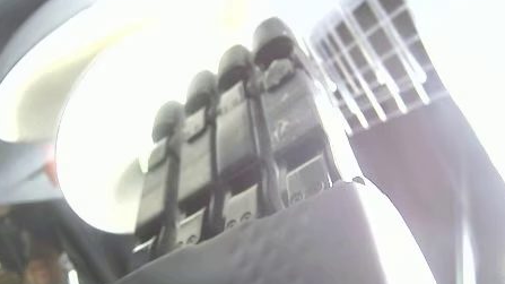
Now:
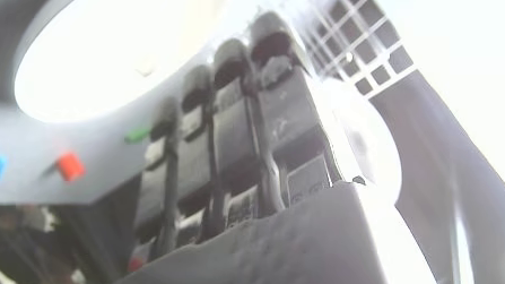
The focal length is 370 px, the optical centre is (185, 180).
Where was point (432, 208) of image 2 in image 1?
[435, 219]
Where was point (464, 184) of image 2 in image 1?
[475, 204]
